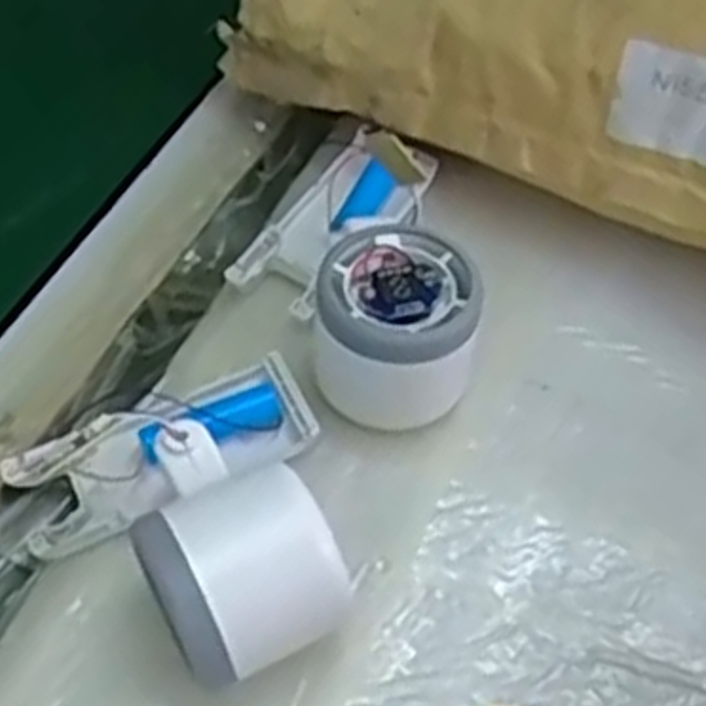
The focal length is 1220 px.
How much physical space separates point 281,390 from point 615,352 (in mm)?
135

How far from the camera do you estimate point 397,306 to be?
42.1 cm

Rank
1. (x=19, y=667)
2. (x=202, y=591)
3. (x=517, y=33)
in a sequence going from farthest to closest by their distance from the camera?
(x=517, y=33) → (x=19, y=667) → (x=202, y=591)

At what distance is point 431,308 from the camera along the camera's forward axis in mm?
425

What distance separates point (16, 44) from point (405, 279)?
397 mm

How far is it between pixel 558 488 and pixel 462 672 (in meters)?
0.075

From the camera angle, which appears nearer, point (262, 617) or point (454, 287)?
point (262, 617)

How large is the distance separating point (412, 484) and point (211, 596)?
9.9 centimetres

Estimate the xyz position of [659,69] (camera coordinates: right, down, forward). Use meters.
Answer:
(0.112, -0.103, 0.438)

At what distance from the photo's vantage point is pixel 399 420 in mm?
445

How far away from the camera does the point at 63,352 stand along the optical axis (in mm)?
478

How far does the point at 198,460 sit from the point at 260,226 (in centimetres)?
14.0

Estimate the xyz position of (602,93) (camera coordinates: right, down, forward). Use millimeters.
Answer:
(94, -97, 453)

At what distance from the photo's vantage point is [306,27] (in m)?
0.495

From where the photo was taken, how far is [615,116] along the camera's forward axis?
455mm

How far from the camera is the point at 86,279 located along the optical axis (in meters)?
0.501

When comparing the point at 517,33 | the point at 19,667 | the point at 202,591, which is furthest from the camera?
the point at 517,33

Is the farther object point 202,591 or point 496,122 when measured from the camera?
point 496,122

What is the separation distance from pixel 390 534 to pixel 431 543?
15 mm

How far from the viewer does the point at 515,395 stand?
18.14 inches

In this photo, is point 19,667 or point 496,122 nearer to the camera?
point 19,667

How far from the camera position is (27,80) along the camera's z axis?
0.714 metres

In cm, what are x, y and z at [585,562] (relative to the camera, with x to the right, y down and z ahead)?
(8.0, 7.2, 41.7)
